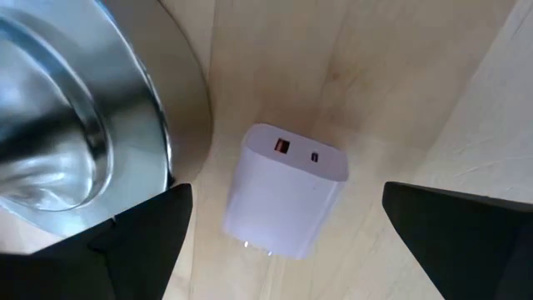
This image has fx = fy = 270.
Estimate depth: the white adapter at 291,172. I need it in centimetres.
Roughly 9.5cm.
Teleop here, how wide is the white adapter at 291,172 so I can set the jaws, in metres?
Roughly 0.038m.
